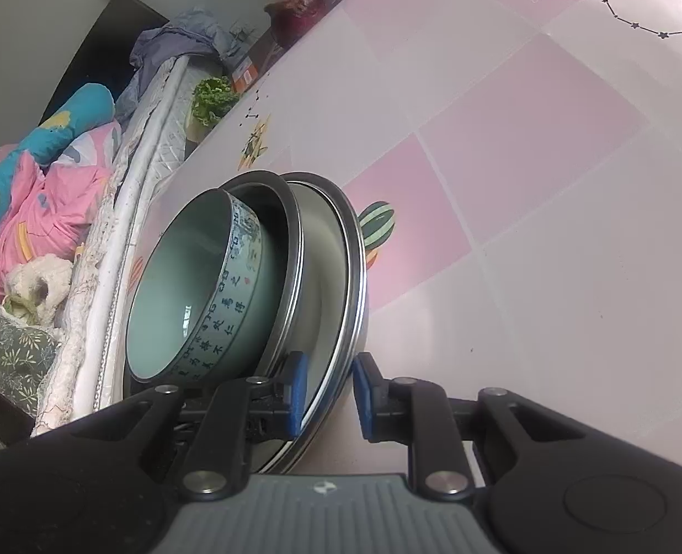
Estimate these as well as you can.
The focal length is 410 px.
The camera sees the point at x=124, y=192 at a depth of 79.0 cm.
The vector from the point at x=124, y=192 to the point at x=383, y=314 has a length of 78.8 cm.
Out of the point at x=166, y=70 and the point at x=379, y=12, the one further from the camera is the point at x=166, y=70.
